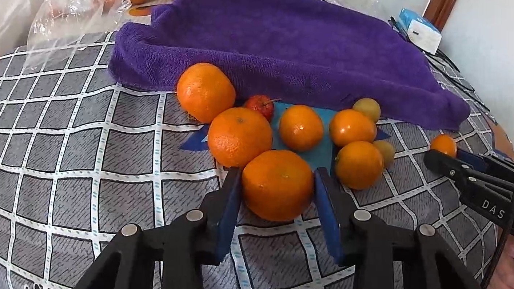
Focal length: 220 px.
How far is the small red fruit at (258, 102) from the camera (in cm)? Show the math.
Actual size ≈ 2.0 cm
Endpoints: (250, 97), (274, 111)
Size in pixels = sqrt((274 - 250)^2 + (111 - 97)^2) = 28 px
Distance = focal length * actual size / size in pixels = 220 * 2.0 / 28 = 15.7 cm
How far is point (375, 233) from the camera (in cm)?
6.4
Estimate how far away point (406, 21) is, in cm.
44.2
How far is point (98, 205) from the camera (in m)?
0.092
